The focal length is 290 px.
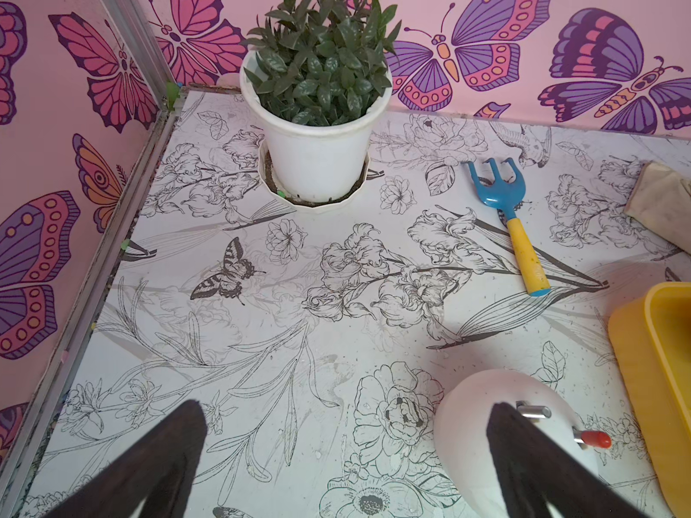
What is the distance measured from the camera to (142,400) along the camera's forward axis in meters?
0.310

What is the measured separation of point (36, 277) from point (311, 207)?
0.330m

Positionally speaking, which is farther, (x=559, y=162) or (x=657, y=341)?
(x=559, y=162)

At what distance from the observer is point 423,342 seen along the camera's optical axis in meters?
0.350

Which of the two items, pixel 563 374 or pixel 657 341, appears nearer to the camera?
pixel 657 341

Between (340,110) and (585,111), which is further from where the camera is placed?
(585,111)

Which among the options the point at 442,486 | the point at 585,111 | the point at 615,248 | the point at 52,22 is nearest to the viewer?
the point at 442,486

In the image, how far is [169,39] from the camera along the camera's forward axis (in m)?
0.467

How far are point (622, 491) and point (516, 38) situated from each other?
549mm

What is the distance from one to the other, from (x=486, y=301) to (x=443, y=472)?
0.622 ft

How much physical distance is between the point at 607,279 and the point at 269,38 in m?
0.514

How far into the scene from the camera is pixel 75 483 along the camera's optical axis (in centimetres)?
28.0

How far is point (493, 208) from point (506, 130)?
0.165m

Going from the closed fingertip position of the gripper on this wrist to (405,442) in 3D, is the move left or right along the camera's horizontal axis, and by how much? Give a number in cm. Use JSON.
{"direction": "right", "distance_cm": 6.2}

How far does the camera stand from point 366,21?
291 millimetres

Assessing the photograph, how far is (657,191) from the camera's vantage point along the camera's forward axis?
0.453 metres

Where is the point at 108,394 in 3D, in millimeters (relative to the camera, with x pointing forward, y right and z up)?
(311, -250, -134)

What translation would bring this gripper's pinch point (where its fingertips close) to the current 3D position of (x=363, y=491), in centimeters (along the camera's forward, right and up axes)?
(19.4, 1.7, -16.5)

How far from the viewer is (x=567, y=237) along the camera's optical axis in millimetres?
421

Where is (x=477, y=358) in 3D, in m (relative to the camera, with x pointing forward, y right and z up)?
(0.345, 0.156, -0.111)

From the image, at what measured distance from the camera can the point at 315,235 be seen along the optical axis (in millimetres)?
400

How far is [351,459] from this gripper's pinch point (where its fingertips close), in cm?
24.8

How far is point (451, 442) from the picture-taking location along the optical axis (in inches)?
10.00

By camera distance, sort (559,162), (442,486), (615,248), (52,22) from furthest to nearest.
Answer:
1. (559,162)
2. (615,248)
3. (52,22)
4. (442,486)

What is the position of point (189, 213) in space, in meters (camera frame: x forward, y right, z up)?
(0.403, -0.215, 0.059)

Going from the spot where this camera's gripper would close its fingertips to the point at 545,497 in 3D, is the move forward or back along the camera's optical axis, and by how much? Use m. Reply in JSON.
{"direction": "back", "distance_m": 0.020}

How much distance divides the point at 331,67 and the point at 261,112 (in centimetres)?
8.0
